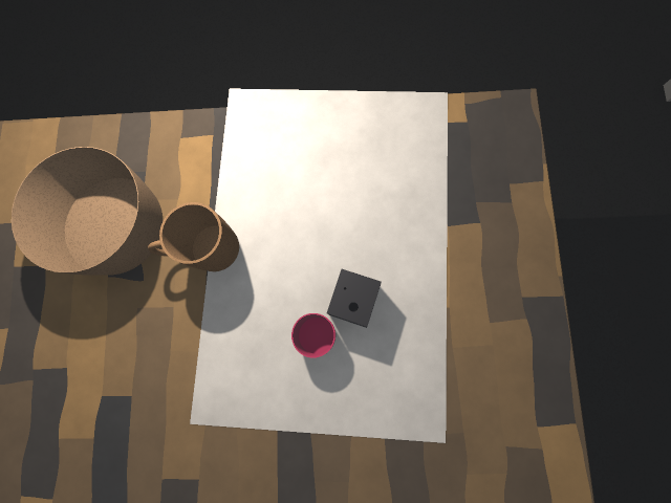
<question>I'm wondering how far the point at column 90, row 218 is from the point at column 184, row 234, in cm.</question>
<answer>19.7</answer>
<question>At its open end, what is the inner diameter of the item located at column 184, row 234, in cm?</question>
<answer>8.6</answer>
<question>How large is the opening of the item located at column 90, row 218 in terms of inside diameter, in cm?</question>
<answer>19.8</answer>
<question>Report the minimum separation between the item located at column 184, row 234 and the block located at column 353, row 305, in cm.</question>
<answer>17.7</answer>
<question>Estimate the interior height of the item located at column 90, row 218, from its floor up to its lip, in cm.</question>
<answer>10.2</answer>
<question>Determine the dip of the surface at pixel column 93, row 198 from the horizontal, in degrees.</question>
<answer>0</answer>
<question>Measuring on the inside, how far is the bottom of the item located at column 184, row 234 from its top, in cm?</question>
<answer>10.4</answer>
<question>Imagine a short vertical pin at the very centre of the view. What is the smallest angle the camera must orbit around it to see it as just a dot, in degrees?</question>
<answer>12</answer>
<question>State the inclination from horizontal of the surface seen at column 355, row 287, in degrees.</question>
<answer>0</answer>
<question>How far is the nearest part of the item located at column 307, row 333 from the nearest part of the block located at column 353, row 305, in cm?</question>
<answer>0.5</answer>
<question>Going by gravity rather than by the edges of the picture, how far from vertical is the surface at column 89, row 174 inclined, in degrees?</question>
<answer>8</answer>
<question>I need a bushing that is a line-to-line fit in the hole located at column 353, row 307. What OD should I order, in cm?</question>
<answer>1.5</answer>
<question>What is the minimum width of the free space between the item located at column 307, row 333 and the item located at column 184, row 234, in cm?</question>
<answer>15.1</answer>
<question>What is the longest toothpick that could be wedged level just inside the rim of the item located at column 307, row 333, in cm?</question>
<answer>6.2</answer>
